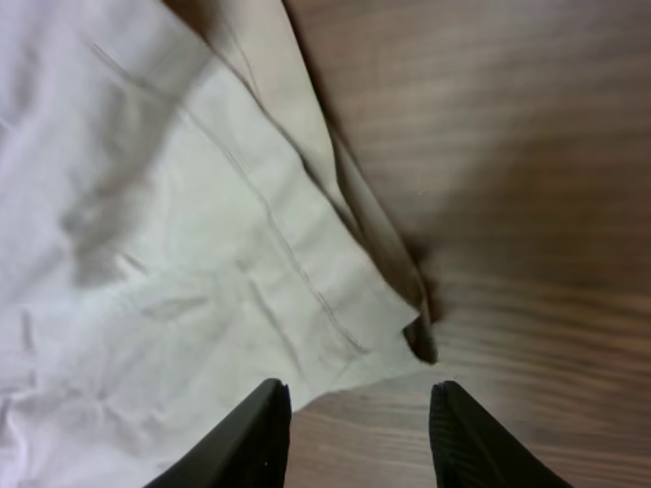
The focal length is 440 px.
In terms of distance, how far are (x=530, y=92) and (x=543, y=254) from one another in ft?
0.208

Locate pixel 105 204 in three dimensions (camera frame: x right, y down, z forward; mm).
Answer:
(-119, -22, 248)

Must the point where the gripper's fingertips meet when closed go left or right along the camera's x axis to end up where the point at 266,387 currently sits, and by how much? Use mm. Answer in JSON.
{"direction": "left", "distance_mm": 18}

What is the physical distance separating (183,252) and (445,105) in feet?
0.498

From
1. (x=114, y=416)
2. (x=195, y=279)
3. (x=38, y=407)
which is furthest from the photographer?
(x=38, y=407)

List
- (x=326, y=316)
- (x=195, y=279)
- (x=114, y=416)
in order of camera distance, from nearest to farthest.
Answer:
(x=326, y=316) < (x=195, y=279) < (x=114, y=416)

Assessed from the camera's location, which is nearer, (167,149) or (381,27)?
(381,27)

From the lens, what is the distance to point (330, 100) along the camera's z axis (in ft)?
0.611

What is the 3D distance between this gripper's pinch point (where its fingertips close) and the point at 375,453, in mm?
163

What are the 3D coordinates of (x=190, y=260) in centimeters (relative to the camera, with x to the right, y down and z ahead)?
(-7.1, 0.9, 23.8)

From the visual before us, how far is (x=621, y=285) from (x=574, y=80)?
0.081 m

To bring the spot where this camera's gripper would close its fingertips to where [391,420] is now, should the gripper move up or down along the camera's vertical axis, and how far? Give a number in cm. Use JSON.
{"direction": "down", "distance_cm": 5.7}

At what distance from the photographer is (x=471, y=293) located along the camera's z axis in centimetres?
18.9

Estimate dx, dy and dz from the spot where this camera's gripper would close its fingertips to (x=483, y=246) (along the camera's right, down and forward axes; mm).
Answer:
(59, -34, 86)

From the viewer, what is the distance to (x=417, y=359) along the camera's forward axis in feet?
0.683

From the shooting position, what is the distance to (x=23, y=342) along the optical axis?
31.9 centimetres

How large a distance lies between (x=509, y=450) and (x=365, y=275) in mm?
141

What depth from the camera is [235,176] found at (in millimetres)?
214

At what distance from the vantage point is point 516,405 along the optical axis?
0.645 ft

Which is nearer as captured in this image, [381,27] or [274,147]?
[381,27]

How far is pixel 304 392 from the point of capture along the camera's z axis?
0.779 feet

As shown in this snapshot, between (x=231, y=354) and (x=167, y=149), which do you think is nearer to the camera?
(x=167, y=149)

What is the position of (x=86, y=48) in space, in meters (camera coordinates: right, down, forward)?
(-0.115, -0.095, 0.220)

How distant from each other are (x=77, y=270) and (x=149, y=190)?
3.22 inches

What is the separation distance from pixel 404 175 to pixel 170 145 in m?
0.118

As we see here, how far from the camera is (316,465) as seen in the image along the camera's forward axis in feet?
0.835

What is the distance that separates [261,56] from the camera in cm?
19.1
